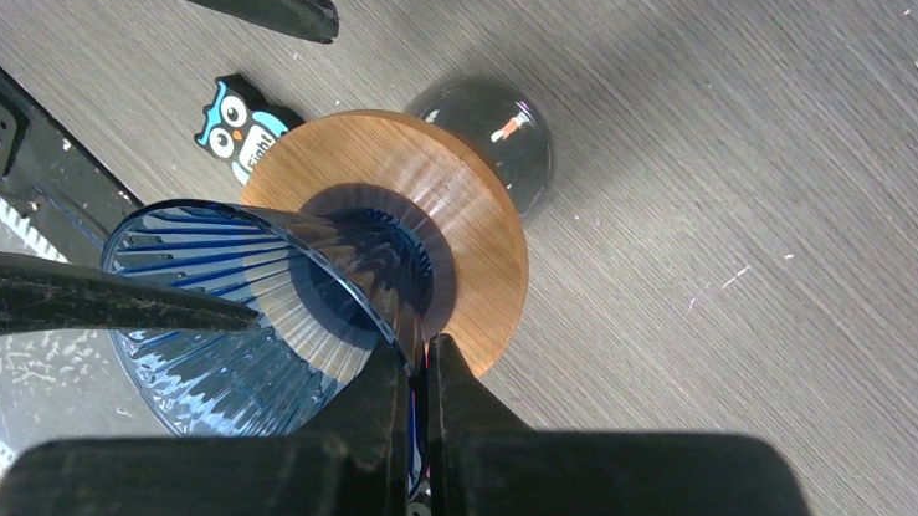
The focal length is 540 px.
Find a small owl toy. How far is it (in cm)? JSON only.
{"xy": [247, 122], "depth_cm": 31.2}
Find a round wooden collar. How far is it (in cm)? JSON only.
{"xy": [379, 149], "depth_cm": 15.4}
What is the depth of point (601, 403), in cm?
33.7
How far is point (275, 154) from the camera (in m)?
0.167
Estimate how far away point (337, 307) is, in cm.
16.9
